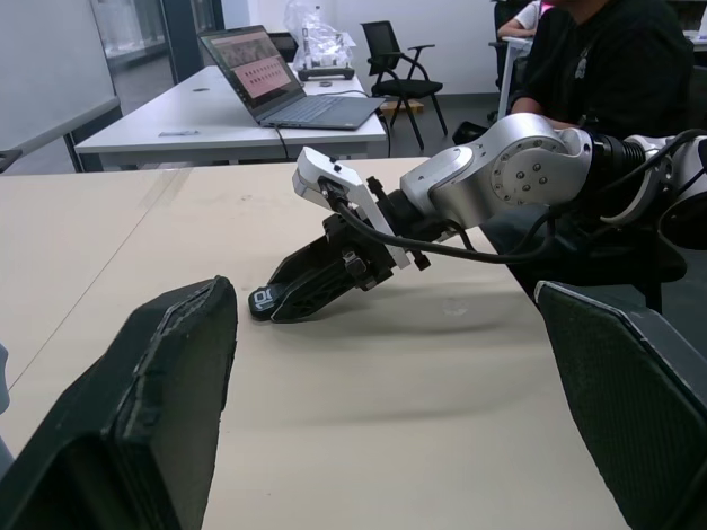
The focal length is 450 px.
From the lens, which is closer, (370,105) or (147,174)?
(147,174)

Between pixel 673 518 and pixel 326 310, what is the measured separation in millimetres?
305

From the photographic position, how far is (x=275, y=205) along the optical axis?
0.555 meters

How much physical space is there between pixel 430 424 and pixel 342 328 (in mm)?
104

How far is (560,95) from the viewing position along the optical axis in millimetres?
967

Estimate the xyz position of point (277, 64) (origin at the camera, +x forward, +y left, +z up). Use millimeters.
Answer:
(1194, 208, 543)

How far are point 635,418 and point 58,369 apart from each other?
0.356 m

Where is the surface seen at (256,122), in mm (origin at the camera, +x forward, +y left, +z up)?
(1027, 229, 332)

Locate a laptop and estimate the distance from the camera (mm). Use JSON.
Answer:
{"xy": [274, 78], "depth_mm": 1149}

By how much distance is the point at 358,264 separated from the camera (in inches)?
12.32

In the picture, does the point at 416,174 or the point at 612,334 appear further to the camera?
the point at 416,174

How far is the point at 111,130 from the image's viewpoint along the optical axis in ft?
3.478

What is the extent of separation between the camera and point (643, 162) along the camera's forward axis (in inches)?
12.13

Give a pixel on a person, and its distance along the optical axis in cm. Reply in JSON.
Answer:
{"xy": [611, 61], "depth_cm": 90.2}

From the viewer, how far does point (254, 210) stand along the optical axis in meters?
0.546

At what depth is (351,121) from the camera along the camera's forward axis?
1002mm

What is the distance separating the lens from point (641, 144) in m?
0.320

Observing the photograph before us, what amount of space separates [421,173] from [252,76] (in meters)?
0.887

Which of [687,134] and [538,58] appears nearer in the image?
[687,134]
